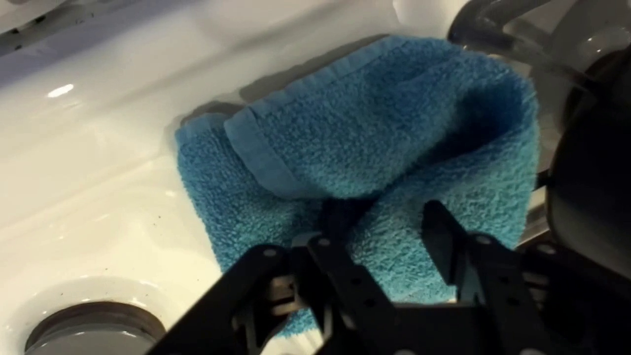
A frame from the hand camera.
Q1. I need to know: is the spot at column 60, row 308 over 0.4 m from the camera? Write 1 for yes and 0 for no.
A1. 0

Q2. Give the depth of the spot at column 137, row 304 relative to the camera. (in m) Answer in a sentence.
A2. The estimated depth of the spot at column 137, row 304 from the camera is 0.238 m.

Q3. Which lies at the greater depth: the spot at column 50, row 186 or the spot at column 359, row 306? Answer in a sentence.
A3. Checking the spot at column 50, row 186 against the spot at column 359, row 306, the farther from the camera turns out to be the spot at column 50, row 186.

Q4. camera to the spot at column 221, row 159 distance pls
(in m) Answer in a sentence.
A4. From the look of it, the spot at column 221, row 159 is 0.154 m from the camera.

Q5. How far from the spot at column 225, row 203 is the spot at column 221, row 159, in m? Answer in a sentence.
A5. The real-world distance between the spot at column 221, row 159 and the spot at column 225, row 203 is approximately 0.019 m.

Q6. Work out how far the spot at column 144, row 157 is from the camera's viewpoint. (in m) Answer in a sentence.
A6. In this image, the depth of the spot at column 144, row 157 is roughly 0.179 m.

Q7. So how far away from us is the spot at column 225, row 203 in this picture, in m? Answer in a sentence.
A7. The distance from the camera to the spot at column 225, row 203 is 0.152 m.

